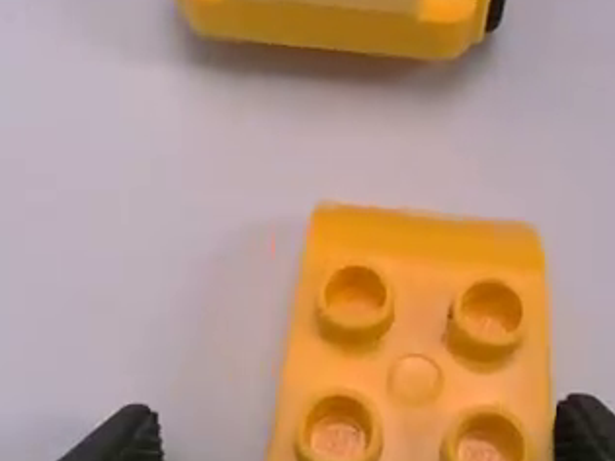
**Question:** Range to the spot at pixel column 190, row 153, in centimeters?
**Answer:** 13.3

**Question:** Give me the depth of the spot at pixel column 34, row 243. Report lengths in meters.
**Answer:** 0.124

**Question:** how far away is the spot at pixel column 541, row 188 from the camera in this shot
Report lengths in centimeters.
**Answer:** 12.7

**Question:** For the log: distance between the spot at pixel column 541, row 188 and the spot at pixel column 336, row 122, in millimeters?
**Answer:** 38

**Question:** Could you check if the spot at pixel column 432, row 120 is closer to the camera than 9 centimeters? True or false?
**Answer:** false

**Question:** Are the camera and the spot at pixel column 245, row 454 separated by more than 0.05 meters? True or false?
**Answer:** true

